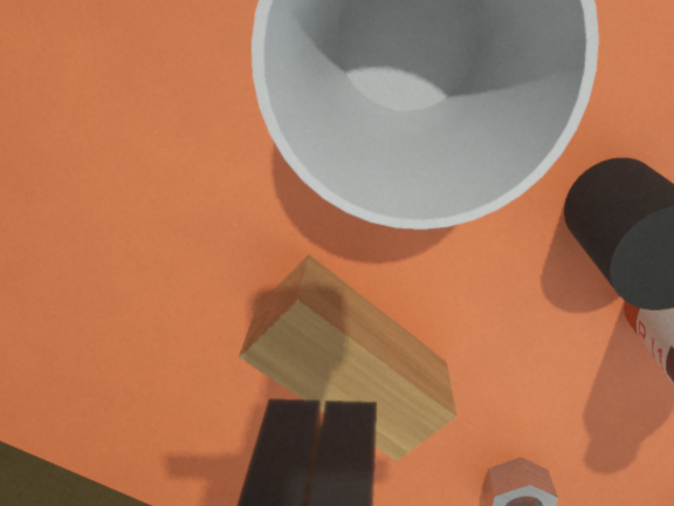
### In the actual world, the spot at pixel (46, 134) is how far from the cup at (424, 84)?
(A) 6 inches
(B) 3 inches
A

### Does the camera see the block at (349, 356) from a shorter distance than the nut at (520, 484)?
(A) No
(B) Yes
B

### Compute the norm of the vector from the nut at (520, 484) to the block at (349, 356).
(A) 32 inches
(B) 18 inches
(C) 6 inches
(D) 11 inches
C

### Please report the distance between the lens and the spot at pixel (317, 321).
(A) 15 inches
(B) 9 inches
B

